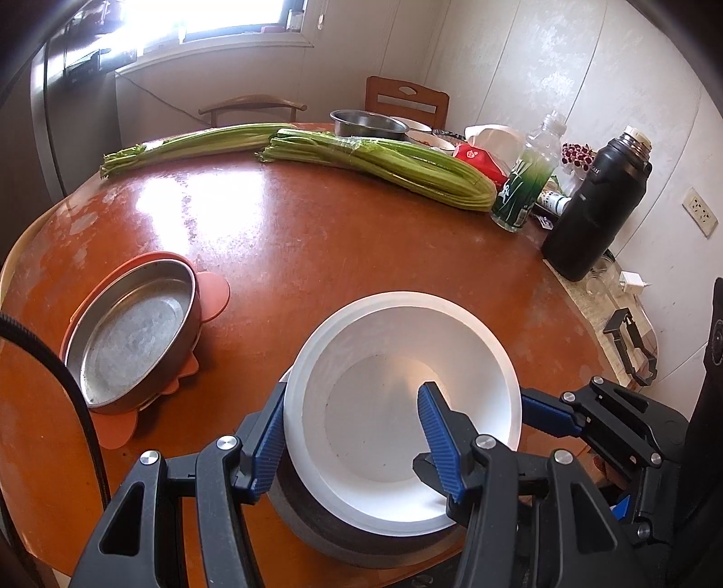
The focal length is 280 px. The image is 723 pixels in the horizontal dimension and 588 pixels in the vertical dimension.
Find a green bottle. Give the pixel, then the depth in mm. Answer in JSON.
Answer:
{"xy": [523, 185], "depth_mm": 346}

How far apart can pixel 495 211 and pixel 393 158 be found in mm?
193

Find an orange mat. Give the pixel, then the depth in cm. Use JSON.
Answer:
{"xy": [212, 293], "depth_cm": 18.7}

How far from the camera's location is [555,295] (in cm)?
33.9

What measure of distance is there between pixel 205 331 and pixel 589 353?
0.454 metres

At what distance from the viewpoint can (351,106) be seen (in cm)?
108.2

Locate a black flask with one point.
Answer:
[596,208]

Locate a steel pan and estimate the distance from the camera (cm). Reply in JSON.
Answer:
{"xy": [131, 334], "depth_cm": 16.4}

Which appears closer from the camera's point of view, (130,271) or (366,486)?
(366,486)

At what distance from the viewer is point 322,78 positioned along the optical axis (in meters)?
0.929

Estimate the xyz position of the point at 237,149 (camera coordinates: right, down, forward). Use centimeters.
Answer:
(-22.5, -30.7, 40.9)

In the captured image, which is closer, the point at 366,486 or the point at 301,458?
the point at 301,458

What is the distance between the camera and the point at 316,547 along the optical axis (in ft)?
0.330

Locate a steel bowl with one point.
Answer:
[366, 124]

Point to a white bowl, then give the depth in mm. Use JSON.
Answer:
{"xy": [406, 361], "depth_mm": 158}

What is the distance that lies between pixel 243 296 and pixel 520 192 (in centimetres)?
42.3

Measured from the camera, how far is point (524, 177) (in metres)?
0.339

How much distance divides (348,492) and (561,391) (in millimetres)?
265

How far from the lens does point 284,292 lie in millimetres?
246

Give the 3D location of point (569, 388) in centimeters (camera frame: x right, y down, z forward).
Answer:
(24.0, 8.2, 24.4)

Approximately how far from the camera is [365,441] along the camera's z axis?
143 mm

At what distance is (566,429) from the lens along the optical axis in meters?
0.099

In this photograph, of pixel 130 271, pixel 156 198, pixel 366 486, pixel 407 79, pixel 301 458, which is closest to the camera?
pixel 301 458
